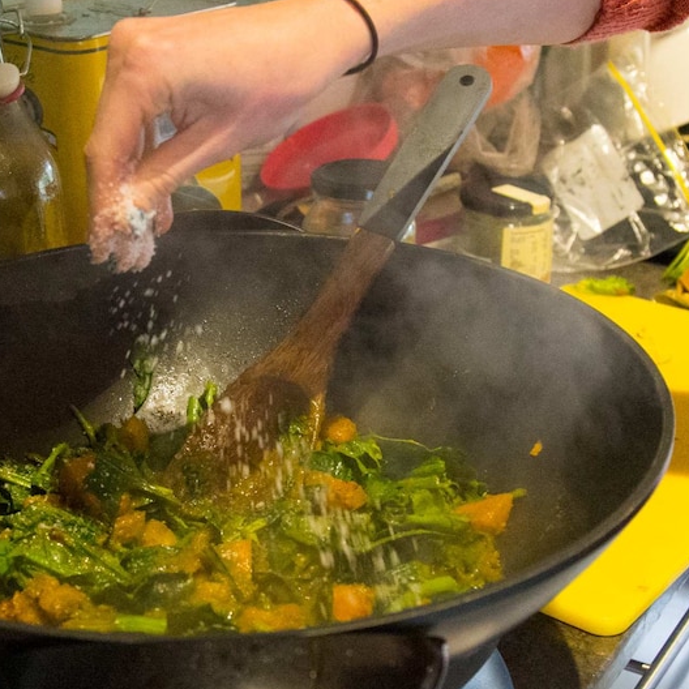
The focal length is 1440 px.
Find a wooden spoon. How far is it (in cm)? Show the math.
Location: (330, 308)
Edges: (197, 496), (483, 73)
Size in the image = √((483 − 197)² + (496 − 73)²) = 511 px
Real size ≈ 23.8 cm
Distance from the camera = focal length × real size ÷ size in the image = 1440 × 23.8 ÷ 511 = 67.1 cm
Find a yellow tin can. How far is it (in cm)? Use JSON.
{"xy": [81, 77], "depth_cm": 72.1}
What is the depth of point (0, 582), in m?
0.605
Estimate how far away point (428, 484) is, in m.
0.656
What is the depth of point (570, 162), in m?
0.978
